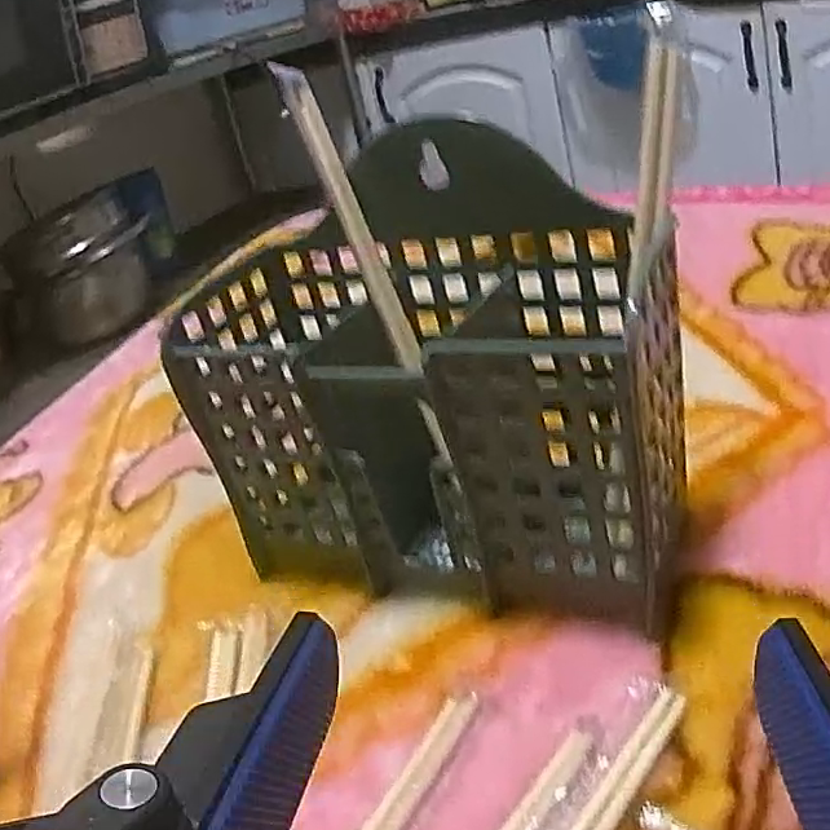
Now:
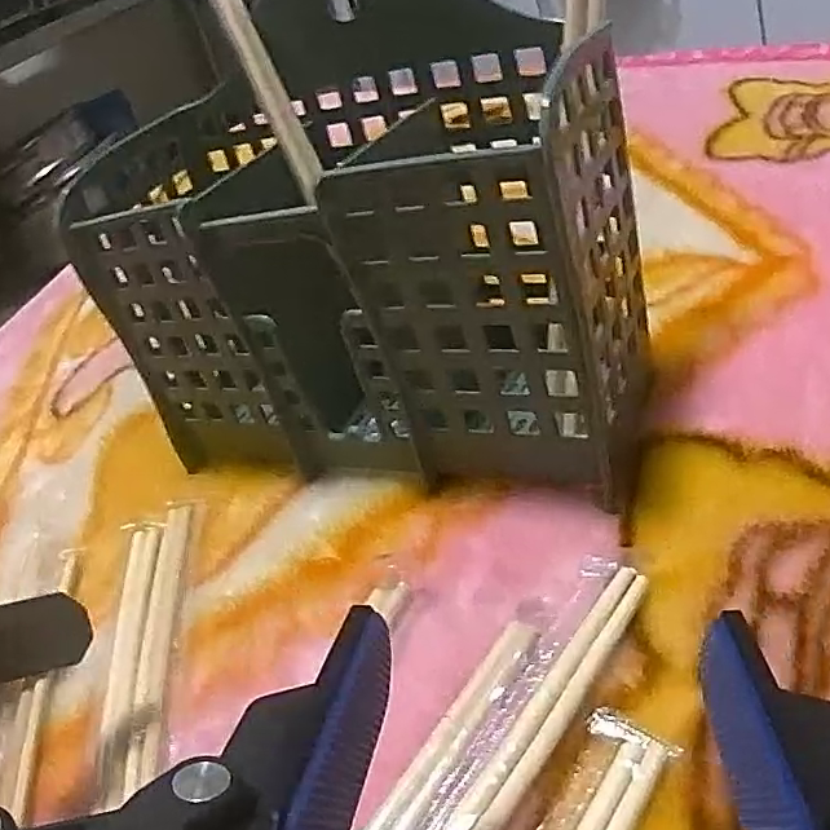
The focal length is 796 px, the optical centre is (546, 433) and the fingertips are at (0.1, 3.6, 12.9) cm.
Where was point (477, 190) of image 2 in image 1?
[562, 368]
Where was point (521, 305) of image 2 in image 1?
[592, 466]
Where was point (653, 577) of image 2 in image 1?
[690, 697]
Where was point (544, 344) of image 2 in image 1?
[607, 498]
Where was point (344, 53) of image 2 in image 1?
[429, 214]
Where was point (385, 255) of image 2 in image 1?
[476, 415]
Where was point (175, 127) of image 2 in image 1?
[262, 260]
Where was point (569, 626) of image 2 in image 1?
[620, 737]
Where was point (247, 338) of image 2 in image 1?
[338, 470]
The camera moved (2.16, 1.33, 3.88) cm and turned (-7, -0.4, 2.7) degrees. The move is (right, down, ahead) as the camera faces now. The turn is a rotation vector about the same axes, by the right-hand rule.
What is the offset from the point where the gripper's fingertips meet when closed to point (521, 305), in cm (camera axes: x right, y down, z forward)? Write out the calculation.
Same point in image 1: (592, 466)
Lens distortion: small
Corrected for the turn = (592, 466) rotated by (7, 0.4, -2.7) degrees = (597, 366)
Disparity in x = 597 − 521 = 76 px
Pixels from centre = 597 − 546 = 51 px
Depth = (focal length × move right − pixels from centre × move ahead) / disparity = (796 × 2.16 − 51 × 3.88) / 76 = (1719.36 − 197.88) / 76 = 1521.48 / 76 = 20.0 cm
Right of the camera = (x − centre x) × depth / focal length = (521 − 546) × 20.0 / 796 = -0.6 cm
Down from the camera = (y − centre y) × depth / focal length = (305 − 433) × 20.0 / 796 = -3.2 cm
From the fingertips = (right, down, depth) − fingertips = (-0.6, -3.2, 20.0) − (0.1, 3.6, 12.9) = (-0.7, -6.8, 7.1) cm
Is that point where the fingertips would close? no
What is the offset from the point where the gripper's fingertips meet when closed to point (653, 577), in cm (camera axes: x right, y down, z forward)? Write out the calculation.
Same point in image 1: (690, 697)
Lens distortion: too large to triangulate
Estimated depth ≈ 20.6 cm
Right of the camera = (x − centre x) × depth / focal length = (653 − 546) × 20.6 / 796 = 2.8 cm
Down from the camera = (y − centre y) × depth / focal length = (577 − 433) × 20.6 / 796 = 3.7 cm
From the fingertips = (right, down, depth) − fingertips = (2.8, 3.7, 20.6) − (0.1, 3.6, 12.9) = (2.7, 0.1, 7.7) cm
Is that point where the fingertips would close? no
